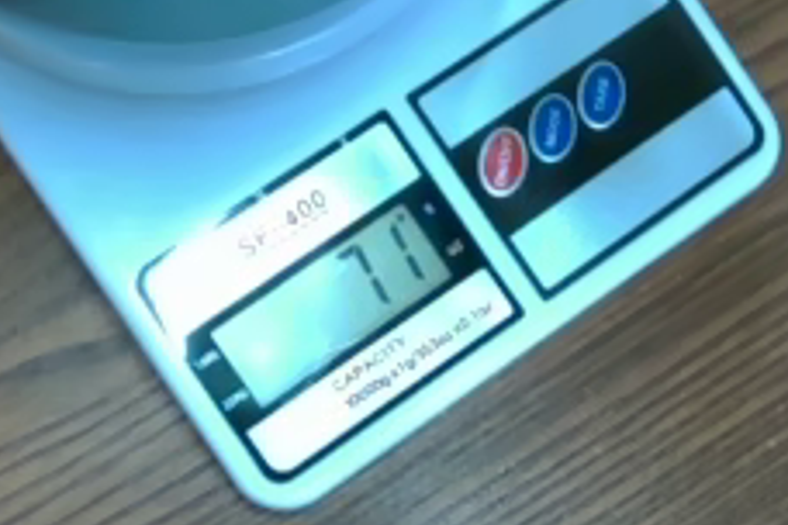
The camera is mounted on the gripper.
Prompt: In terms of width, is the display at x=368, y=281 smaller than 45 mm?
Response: Yes

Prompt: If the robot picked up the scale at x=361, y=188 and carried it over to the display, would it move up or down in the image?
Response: Down

